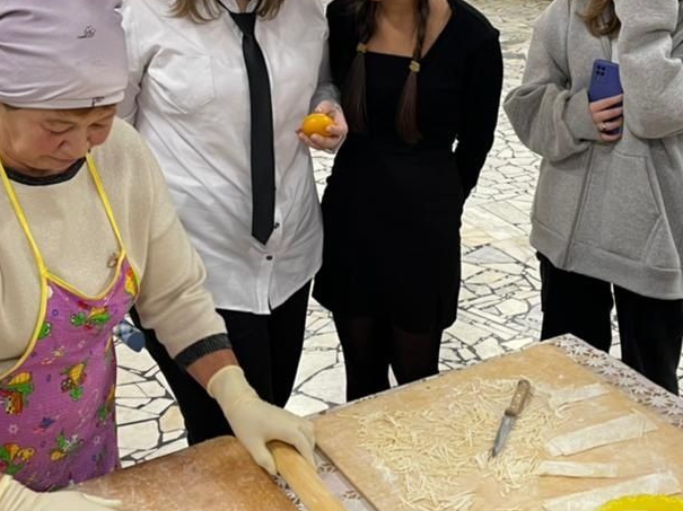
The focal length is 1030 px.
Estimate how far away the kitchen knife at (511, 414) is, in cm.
147.7
